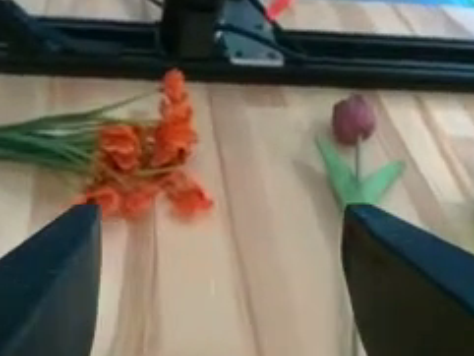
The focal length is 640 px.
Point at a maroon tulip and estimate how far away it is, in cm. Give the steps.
Pixel: (353, 122)
Endpoints: (353, 95), (353, 144)
Apparent size = 144 - 95 = 49 px
Physical size: about 4.2 cm
Distance from the camera = focal length * physical size / apparent size = 640 * 4.2 / 49 = 54.9 cm
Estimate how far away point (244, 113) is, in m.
0.56
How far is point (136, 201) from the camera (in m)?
0.45
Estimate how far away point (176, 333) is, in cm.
37.6
